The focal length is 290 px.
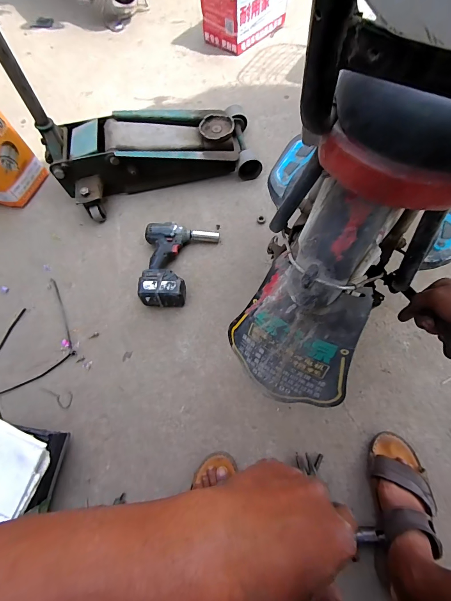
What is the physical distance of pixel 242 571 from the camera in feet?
0.49

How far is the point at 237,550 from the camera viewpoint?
15.6 centimetres

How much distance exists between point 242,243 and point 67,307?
50.8cm

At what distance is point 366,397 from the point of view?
2.100 ft

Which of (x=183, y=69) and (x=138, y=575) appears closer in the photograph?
(x=138, y=575)

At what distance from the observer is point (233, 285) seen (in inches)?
31.44

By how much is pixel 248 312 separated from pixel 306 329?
106mm

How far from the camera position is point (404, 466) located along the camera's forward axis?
1.837ft

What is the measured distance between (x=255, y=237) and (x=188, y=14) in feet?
4.00

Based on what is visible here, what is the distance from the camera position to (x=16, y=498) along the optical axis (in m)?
0.49

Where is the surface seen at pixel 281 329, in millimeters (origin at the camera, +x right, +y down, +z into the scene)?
(85, 44, 441)

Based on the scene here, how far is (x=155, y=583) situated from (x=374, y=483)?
574mm

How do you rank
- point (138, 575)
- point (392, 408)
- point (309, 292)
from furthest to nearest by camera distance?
point (392, 408)
point (309, 292)
point (138, 575)

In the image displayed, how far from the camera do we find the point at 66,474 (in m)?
0.61

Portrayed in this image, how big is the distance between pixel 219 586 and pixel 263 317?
34.6 centimetres

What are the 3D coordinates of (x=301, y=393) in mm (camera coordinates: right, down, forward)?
(125, 153, 478)

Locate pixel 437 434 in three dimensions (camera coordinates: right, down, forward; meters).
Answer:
(0.444, 0.281, 0.606)

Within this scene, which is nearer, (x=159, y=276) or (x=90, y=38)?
(x=159, y=276)

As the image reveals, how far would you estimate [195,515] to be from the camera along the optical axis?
168 millimetres

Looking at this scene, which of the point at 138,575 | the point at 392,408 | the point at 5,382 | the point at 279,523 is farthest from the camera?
the point at 5,382

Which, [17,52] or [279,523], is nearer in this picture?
[279,523]

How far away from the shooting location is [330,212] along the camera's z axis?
344 mm

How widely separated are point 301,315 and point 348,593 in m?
0.52
